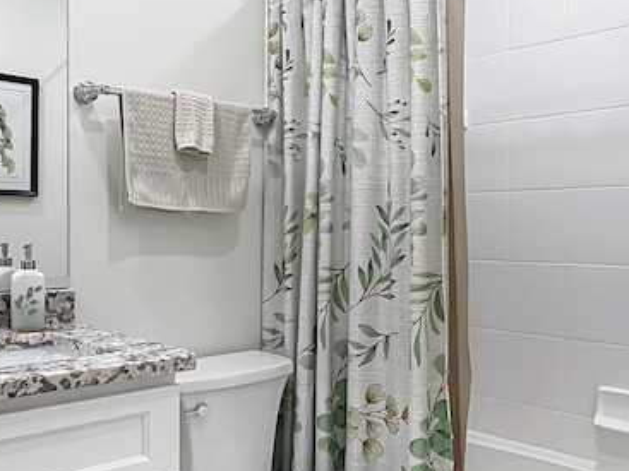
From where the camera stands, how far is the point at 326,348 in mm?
1947

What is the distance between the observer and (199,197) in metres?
1.90

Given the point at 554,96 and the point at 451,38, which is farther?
the point at 554,96

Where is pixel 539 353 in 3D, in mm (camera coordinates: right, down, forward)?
(773, 412, 2497)

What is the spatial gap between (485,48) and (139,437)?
203cm

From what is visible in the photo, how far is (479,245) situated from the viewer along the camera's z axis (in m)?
2.64

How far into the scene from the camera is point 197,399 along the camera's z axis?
166cm

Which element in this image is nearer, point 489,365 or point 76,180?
point 76,180

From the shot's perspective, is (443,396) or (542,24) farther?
(542,24)

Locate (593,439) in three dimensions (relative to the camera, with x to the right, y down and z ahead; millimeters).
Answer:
(889, 657, 2338)

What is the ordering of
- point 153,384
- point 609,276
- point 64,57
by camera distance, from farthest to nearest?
1. point 609,276
2. point 64,57
3. point 153,384

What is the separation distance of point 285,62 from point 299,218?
50 cm

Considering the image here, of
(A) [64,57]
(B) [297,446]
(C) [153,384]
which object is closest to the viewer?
(C) [153,384]

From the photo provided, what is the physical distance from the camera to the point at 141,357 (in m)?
1.26

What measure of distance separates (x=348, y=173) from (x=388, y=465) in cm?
79

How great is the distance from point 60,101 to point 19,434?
0.91 metres

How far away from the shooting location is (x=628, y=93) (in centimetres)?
231

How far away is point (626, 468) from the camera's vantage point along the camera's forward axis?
224cm

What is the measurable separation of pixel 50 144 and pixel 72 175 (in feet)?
0.32

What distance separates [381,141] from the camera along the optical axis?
6.06 feet

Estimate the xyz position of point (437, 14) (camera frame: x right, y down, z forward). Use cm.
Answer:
(30, -56, 174)

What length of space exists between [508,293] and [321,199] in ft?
3.16

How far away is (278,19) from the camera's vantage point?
2.14 meters
